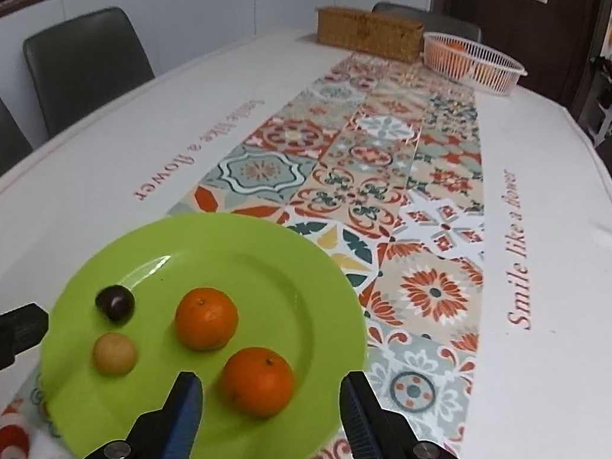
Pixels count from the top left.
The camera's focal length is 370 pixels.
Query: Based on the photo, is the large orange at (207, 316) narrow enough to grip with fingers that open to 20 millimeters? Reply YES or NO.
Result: NO
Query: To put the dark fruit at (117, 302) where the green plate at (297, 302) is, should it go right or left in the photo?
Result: right
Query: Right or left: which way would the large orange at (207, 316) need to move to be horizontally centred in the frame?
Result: right
